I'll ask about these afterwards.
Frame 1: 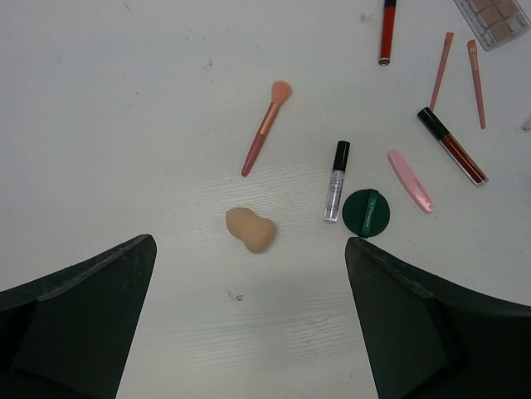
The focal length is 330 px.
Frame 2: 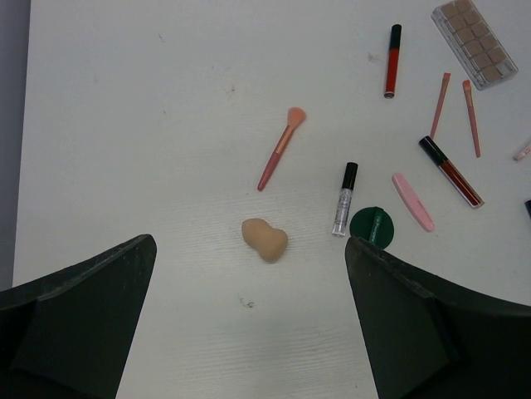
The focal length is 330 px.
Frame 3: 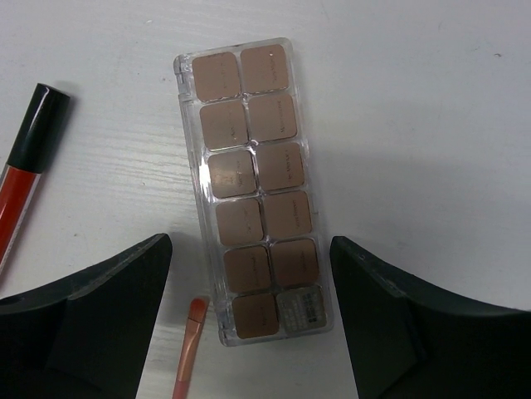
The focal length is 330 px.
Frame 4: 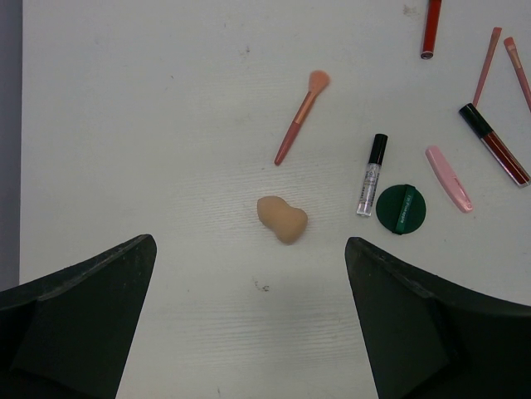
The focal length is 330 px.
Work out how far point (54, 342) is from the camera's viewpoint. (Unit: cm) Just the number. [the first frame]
7.8
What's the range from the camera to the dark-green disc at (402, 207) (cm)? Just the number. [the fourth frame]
33.4
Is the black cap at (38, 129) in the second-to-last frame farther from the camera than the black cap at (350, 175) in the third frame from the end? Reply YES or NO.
NO
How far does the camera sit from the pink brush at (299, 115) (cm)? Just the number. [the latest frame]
35.7
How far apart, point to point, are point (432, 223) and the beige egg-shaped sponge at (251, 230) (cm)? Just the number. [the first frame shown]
19.7
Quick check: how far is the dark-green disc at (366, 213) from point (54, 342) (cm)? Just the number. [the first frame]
31.4
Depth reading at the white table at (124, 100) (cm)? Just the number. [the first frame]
38.7
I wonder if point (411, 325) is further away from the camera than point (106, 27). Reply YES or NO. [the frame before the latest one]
NO
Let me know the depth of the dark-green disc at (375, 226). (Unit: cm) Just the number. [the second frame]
37.2
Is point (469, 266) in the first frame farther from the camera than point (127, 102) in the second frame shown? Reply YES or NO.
NO
